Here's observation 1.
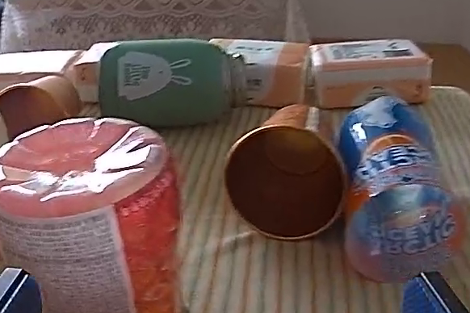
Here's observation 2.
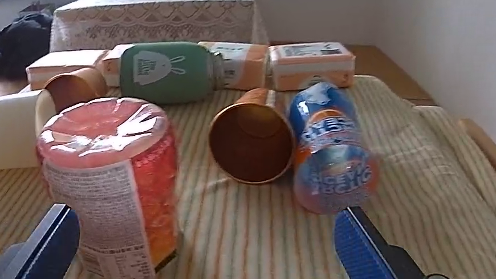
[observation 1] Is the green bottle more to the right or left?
Left.
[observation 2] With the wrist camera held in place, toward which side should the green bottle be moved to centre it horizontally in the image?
Right.
